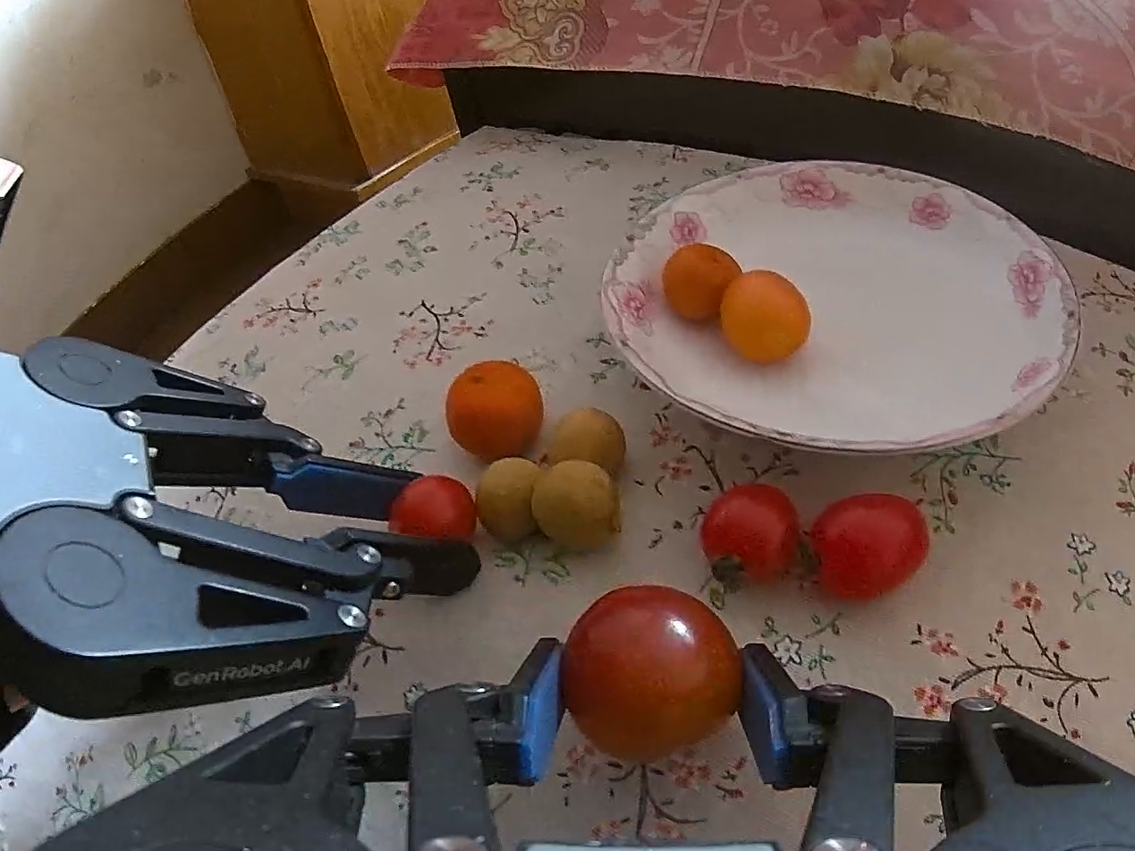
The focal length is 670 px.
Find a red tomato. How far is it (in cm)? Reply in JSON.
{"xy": [649, 658], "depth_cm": 12.5}
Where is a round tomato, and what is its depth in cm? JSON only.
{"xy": [436, 505], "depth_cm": 20.1}
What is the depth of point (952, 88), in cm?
25.6
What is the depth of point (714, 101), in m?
0.34
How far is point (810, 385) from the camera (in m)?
0.23
